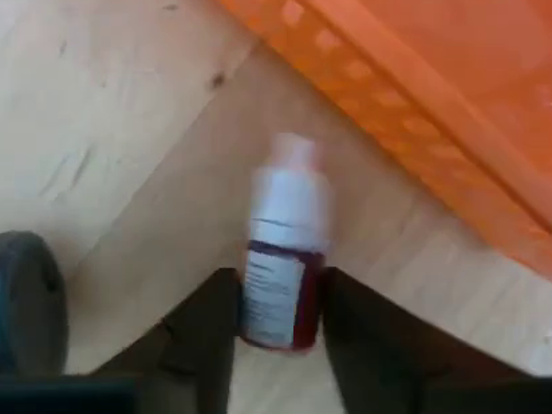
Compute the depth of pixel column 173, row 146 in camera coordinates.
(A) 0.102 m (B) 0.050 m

(A) 0.102 m

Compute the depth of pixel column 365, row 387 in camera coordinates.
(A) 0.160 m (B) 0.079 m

(B) 0.079 m

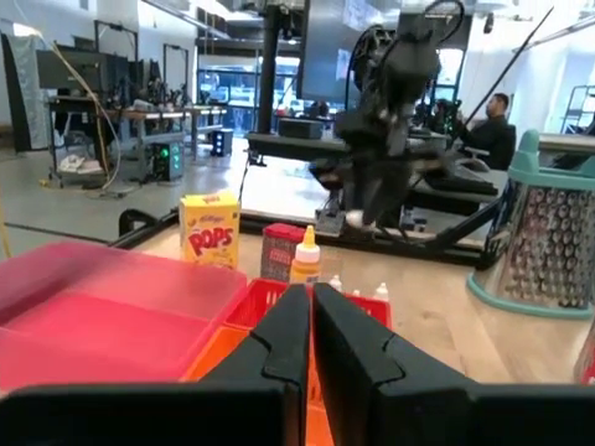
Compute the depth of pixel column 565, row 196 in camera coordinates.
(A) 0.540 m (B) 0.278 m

(A) 0.540 m

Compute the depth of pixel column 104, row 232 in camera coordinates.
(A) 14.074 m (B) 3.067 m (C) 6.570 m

(B) 3.067 m

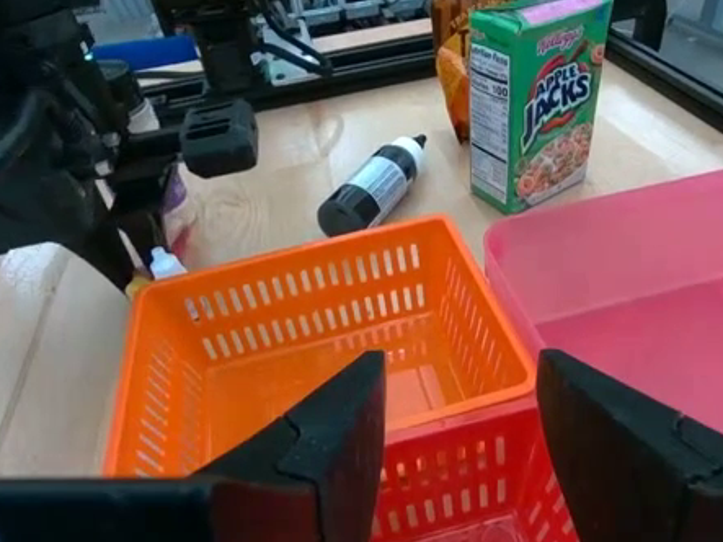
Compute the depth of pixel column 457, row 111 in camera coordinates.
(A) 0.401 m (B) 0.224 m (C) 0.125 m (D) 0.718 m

(A) 0.401 m

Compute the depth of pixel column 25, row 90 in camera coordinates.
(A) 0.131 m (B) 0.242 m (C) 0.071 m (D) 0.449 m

(B) 0.242 m

